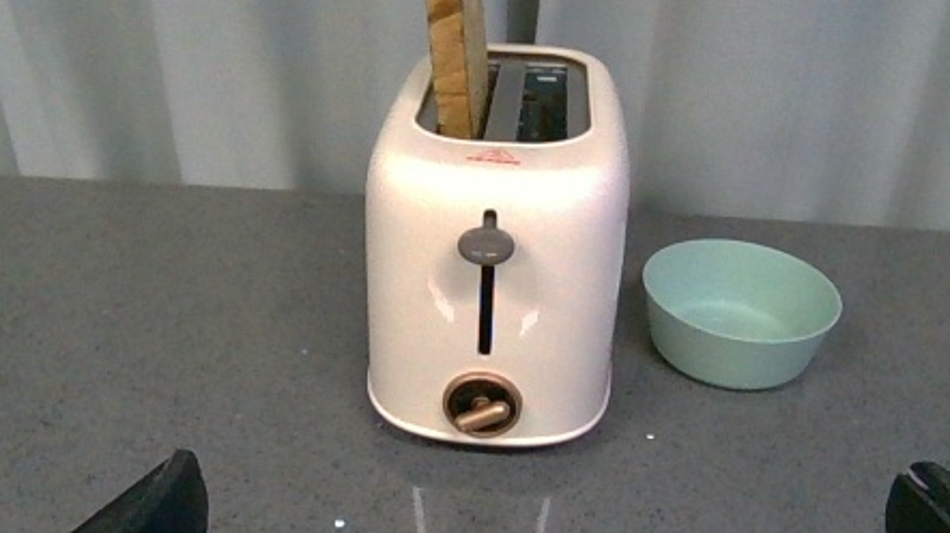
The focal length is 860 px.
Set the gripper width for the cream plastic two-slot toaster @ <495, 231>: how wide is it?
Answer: approx. 119 millimeters
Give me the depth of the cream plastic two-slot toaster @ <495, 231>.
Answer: approx. 366 millimeters
